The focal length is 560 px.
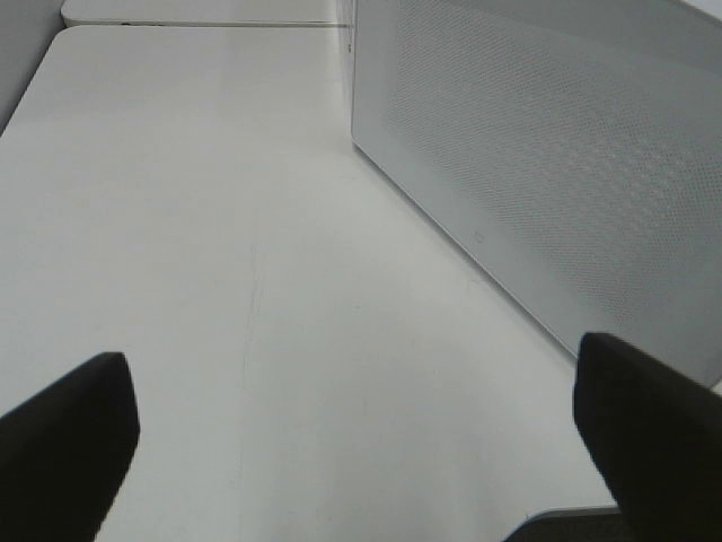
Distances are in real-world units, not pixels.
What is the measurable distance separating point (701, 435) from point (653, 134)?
22.5 cm

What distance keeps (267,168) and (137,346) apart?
0.669 feet

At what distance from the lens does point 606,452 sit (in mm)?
110

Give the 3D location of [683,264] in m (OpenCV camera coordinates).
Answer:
(0.164, 0.009, 0.285)

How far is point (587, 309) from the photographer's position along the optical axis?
0.36 m

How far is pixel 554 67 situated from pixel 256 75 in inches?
15.60

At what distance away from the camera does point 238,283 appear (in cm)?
43.8

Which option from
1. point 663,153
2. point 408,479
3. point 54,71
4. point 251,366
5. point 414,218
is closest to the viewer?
point 663,153

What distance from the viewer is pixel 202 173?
518 mm

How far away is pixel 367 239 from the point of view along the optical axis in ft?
1.54

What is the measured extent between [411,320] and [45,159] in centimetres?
37.3

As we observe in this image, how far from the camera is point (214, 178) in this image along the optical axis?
51.4cm

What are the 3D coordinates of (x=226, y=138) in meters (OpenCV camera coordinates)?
(-0.131, -0.107, 0.552)

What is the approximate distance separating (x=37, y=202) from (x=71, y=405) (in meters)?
0.46

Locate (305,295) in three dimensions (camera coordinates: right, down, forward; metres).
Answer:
(-0.042, 0.038, 0.433)

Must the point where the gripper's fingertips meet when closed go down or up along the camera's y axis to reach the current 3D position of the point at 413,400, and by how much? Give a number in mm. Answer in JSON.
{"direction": "down", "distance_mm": 73}

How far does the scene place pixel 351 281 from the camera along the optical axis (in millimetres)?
443

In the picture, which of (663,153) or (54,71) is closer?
(663,153)

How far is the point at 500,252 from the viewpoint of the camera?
0.42m

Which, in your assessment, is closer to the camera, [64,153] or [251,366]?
[251,366]

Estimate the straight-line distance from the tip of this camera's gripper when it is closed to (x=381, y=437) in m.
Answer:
0.26

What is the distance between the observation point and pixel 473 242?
0.45 metres

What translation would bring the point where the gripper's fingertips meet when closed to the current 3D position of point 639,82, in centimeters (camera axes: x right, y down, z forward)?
(13.3, -10.9, 14.5)

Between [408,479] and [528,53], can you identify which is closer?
[528,53]

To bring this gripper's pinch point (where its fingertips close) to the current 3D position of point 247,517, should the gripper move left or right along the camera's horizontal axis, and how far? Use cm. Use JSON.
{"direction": "left", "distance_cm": 6.5}

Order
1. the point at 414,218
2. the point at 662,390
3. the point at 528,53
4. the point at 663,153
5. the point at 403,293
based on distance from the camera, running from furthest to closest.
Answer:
the point at 414,218 → the point at 403,293 → the point at 528,53 → the point at 663,153 → the point at 662,390

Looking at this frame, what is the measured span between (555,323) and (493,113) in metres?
0.16
